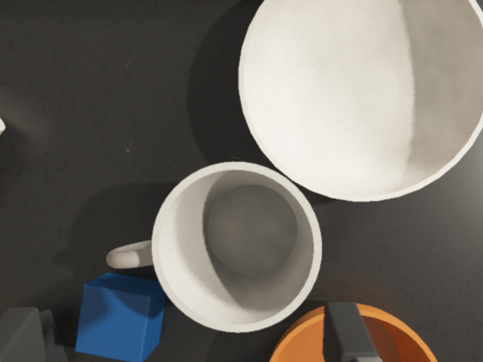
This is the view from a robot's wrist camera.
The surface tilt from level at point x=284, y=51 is 46 degrees.
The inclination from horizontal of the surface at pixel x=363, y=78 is 0 degrees.
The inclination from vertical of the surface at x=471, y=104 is 20 degrees.
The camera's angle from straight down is 6 degrees.
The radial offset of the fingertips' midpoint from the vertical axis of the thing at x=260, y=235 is 1.4 cm.
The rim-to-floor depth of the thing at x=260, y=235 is 9.9 cm.
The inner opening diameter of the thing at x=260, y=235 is 7.9 cm.
